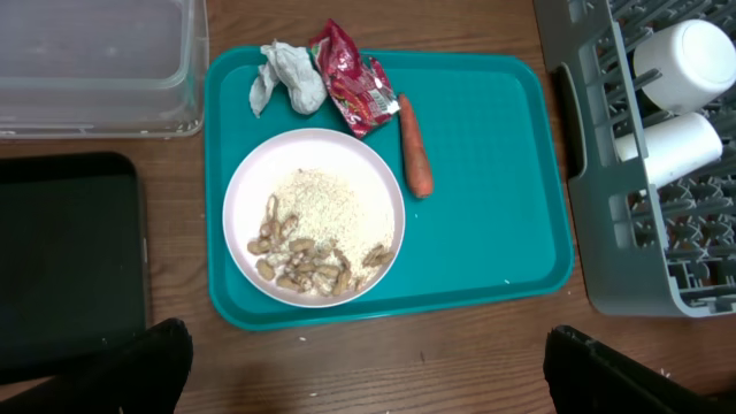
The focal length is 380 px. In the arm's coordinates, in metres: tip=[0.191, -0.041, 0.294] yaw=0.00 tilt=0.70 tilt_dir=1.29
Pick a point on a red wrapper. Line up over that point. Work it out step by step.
Red wrapper: pixel (357, 82)
Going straight down, the gripper lands at: (303, 300)
Error right in the picture: about 0.050 m
Error up in the picture: about 0.242 m
Picture right, in the arm's axes = (cos(yaw), sin(yaw)) = (cos(0.00), sin(0.00)) = (1.000, 0.000)
Picture up, in the arm's axes = (-sin(yaw), cos(yaw)) = (0.000, 1.000)
Move = error right * picture right + error up * picture up = 0.050 * (1.000, 0.000) + 0.242 * (0.000, 1.000) = (0.050, 0.242) m
New position = tip + move = (0.191, -0.041) + (0.050, 0.242) = (0.241, 0.201) m
Length of the move = sqrt(0.050^2 + 0.242^2) = 0.247 m
Lined up to begin with (within 0.02 m)? 0.247 >= 0.02, so no
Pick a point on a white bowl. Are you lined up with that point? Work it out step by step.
White bowl: pixel (307, 148)
Going straight down, the gripper lands at: (303, 300)
Error right in the picture: about -0.002 m
Error up in the picture: about 0.159 m
Picture right, in the arm's axes = (cos(yaw), sin(yaw)) = (cos(0.00), sin(0.00)) = (1.000, 0.000)
Picture up, in the arm's axes = (-sin(yaw), cos(yaw)) = (0.000, 1.000)
Move = error right * picture right + error up * picture up = -0.002 * (1.000, 0.000) + 0.159 * (0.000, 1.000) = (-0.002, 0.159) m
New position = tip + move = (0.191, -0.041) + (-0.002, 0.159) = (0.189, 0.118) m
Length of the move = sqrt((-0.002)^2 + 0.159^2) = 0.159 m
Lined up (within 0.02 m)? 0.159 >= 0.02, so no
